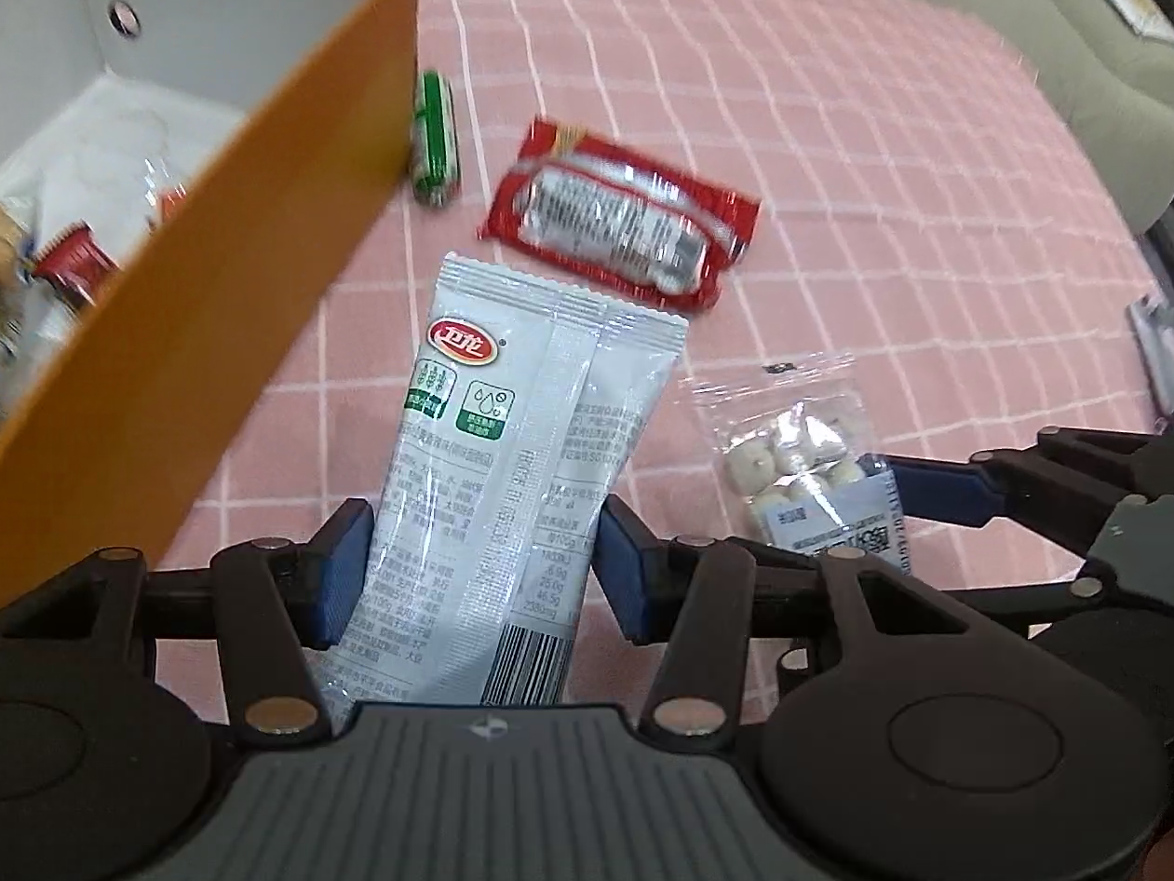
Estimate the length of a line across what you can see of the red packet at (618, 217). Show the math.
Actual span ~ 11.3 cm
Edge pixels: (507, 172), (730, 263)
Span in pixels = sqrt((730 - 507)**2 + (263 - 172)**2) = 241 px
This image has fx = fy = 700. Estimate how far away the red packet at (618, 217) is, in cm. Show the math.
Distance = focal length * actual span / span in pixels = 700 * 11.3 / 241 = 32.8 cm
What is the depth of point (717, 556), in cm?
9.7
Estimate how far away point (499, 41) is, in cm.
39.1
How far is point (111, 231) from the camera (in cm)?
29.3
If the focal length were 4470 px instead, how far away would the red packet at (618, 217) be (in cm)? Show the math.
Distance = focal length * actual span / span in pixels = 4470 * 11.3 / 241 = 209.6 cm
